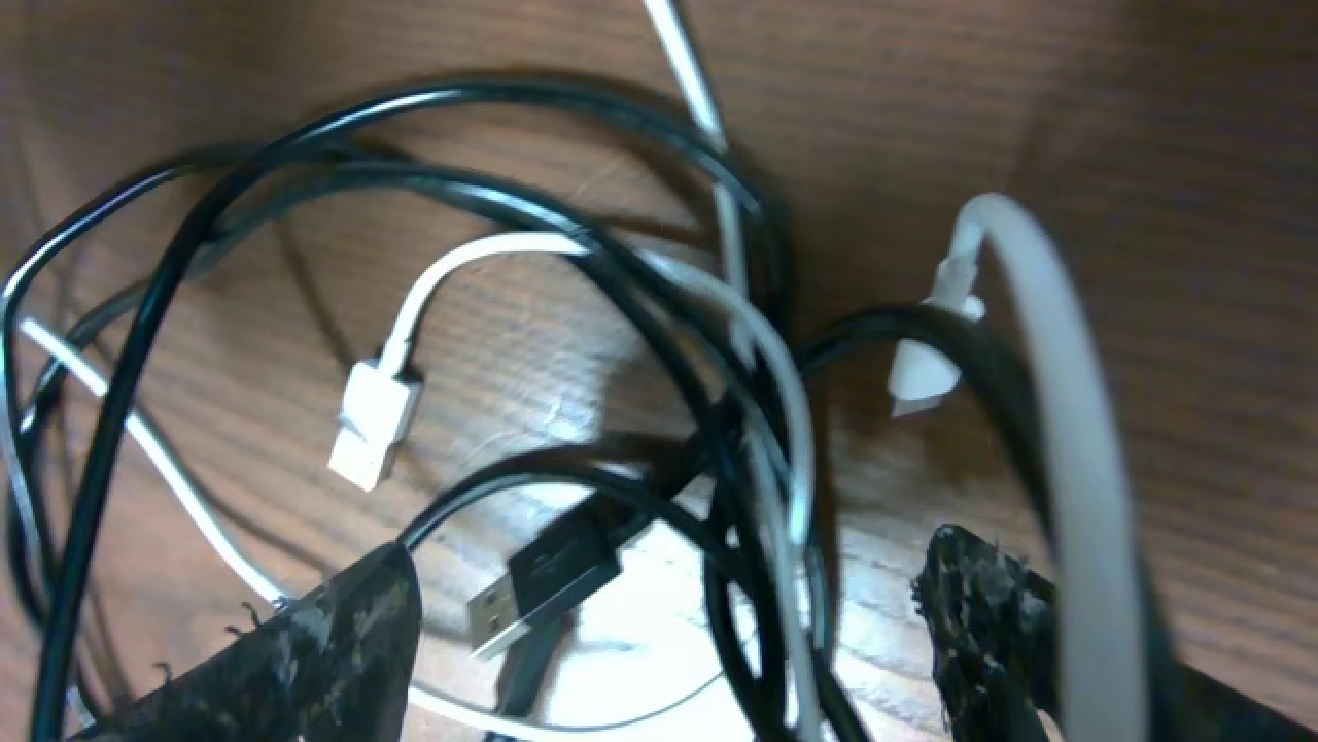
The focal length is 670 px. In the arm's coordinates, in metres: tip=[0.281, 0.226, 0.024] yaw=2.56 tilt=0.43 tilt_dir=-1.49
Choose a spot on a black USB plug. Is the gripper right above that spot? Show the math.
Black USB plug: at (565, 565)
Where the gripper would land: (692, 550)
Offset right in the image ≈ -0.025 m
Offset up in the image ≈ -0.006 m
Image right, in the arm's axes = (cos(yaw), sin(yaw)) = (cos(2.56), sin(2.56)) = (-0.836, 0.549)
Image up, in the arm's axes = (-sin(yaw), cos(yaw)) = (-0.549, -0.836)
Move = offset right × image right + offset up × image up = -0.025 × (-0.836, 0.549) + (-0.006) × (-0.549, -0.836) = (0.024, -0.009) m
New position = tip + move = (0.281, 0.226) + (0.024, -0.009) = (0.305, 0.217) m
Distance to move = √(0.024² + (-0.009)²) = 0.026 m
Lined up (within 0.02 m)? 0.026 ≥ 0.02, so no
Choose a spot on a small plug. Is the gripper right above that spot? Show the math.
Small plug: at (382, 394)
Where the gripper would land: (692, 550)
Offset right in the image ≈ -0.069 m
Offset up in the image ≈ 0.025 m
Image right, in the arm's axes = (cos(yaw), sin(yaw)) = (cos(2.56), sin(2.56)) = (-0.836, 0.549)
Image up, in the arm's axes = (-sin(yaw), cos(yaw)) = (-0.549, -0.836)
Move = offset right × image right + offset up × image up = -0.069 × (-0.836, 0.549) + 0.025 × (-0.549, -0.836) = (0.044, -0.059) m
New position = tip + move = (0.281, 0.226) + (0.044, -0.059) = (0.325, 0.167) m
Distance to move = √(0.044² + (-0.059)²) = 0.074 m
Lined up (within 0.02 m)? 0.074 ≥ 0.02, so no
